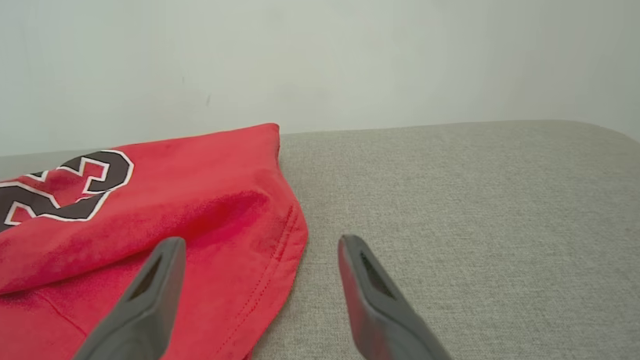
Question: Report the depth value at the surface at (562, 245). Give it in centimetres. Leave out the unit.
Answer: 25.6

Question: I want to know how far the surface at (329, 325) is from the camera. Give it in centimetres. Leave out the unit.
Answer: 19.6

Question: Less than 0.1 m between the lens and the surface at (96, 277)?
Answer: No.

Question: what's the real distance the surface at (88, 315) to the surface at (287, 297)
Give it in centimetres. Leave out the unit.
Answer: 10.8

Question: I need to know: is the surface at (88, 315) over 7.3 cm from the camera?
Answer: Yes.

